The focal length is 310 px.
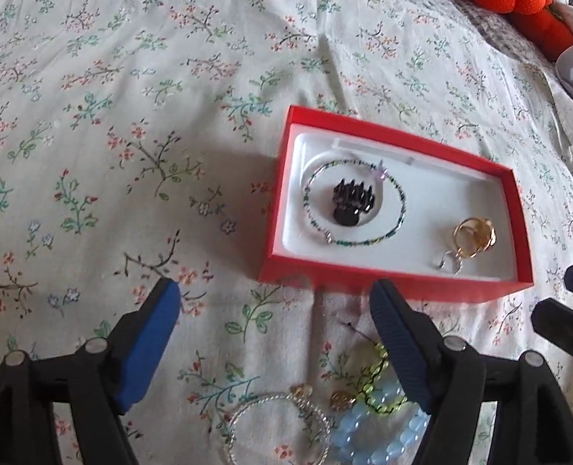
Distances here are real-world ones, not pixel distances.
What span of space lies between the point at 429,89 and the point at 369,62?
81 mm

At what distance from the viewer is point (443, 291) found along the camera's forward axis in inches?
6.59

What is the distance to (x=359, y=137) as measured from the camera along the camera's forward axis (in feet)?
0.602

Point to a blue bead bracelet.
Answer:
[378,439]

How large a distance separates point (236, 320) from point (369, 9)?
1.245ft

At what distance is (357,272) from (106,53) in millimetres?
300

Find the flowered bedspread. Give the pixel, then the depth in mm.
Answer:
[137,100], 208 mm

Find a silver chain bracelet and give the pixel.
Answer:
(281, 439)

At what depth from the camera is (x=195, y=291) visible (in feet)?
0.565

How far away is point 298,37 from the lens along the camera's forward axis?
11.26 inches

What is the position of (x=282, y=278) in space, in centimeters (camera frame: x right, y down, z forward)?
(-0.2, 2.5, 16.7)

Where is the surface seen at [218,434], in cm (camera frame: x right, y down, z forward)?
(-3.7, 11.7, 14.5)

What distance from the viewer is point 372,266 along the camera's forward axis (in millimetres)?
163

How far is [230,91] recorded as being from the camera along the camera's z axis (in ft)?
0.738

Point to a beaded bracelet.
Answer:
(356, 202)

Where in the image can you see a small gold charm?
(340, 399)

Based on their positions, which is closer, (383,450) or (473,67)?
(383,450)

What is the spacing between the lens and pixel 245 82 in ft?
0.786

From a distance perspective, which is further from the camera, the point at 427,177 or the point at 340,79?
the point at 340,79

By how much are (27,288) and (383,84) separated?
0.356 meters

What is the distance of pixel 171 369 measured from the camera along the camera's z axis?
154 millimetres

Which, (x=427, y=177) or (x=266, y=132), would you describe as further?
(x=266, y=132)

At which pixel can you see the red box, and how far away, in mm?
(336,276), 150 mm
